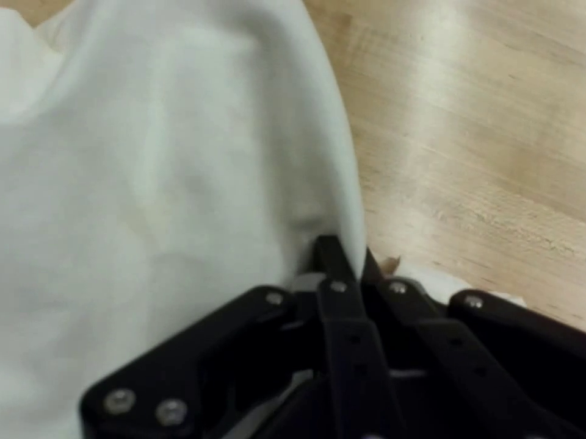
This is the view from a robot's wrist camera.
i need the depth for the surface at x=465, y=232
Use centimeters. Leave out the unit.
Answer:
21.1
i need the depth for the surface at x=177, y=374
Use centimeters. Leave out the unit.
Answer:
8.9
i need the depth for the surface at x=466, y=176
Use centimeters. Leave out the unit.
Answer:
21.5
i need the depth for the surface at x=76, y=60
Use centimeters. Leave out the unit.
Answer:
17.9
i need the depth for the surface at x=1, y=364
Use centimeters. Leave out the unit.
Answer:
16.7
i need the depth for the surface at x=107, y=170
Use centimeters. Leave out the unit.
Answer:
18.2
